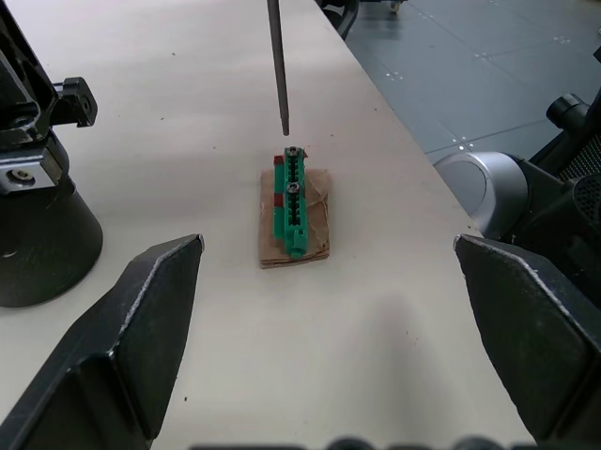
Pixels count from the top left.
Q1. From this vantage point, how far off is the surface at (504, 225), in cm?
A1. Approx. 30.7cm.

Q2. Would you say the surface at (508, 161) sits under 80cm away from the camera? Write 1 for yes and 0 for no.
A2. 1

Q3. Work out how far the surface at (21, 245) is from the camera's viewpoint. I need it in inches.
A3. Approx. 4.4in.

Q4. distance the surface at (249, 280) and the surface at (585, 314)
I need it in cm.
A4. Approx. 10.1cm.

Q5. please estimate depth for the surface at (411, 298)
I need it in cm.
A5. Approx. 13.0cm.

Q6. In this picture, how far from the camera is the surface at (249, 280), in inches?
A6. Approx. 5.4in.

